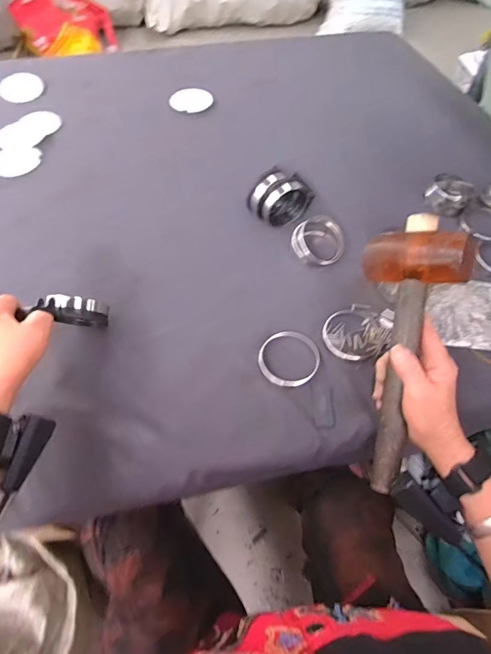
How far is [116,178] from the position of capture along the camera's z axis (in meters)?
0.674

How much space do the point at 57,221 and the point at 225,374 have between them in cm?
38.9

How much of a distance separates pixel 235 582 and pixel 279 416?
0.524 meters

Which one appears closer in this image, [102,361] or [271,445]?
[271,445]

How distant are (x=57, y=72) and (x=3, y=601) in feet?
3.194

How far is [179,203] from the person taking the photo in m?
0.653

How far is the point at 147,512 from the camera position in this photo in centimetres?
44.1

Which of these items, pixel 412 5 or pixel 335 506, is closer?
pixel 335 506

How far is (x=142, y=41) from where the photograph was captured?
1.890 m

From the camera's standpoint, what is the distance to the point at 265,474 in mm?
411

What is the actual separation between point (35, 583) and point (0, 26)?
209.0cm

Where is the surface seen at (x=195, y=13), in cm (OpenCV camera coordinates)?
(-23.6, -148.1, 187.0)

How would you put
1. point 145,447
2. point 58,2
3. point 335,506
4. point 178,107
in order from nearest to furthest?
point 145,447 → point 335,506 → point 178,107 → point 58,2

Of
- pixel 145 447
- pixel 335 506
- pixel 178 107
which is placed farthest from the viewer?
pixel 178 107

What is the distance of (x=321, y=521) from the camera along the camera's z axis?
1.507 feet

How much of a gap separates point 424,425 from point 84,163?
670mm

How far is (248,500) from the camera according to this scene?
815mm

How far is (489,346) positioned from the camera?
0.490m

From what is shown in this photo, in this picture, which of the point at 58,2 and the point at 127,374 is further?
the point at 58,2

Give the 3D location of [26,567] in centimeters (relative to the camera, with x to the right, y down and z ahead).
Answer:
(-32.4, 35.6, 56.1)

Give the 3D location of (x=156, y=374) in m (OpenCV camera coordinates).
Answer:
(-0.108, 0.058, 0.466)

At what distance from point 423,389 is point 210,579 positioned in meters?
0.364

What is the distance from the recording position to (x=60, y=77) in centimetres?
82.1
